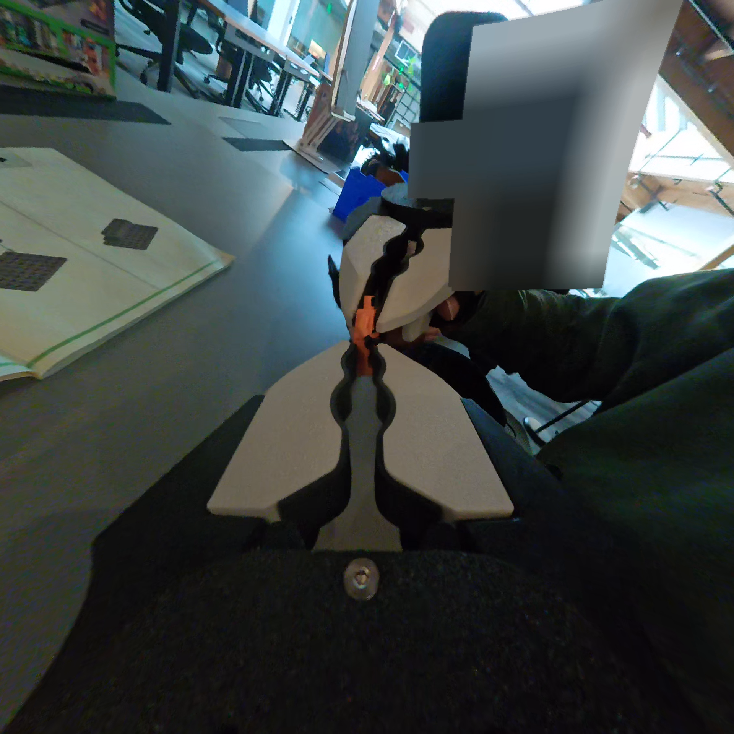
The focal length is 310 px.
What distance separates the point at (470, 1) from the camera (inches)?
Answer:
177.1 in
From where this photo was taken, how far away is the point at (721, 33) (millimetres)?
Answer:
3003 mm
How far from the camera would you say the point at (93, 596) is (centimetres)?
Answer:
5.1 cm
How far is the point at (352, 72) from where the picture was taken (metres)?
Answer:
0.894 m
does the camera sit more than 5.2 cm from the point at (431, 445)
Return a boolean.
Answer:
True
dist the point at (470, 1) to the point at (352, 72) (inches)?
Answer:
234.6 in
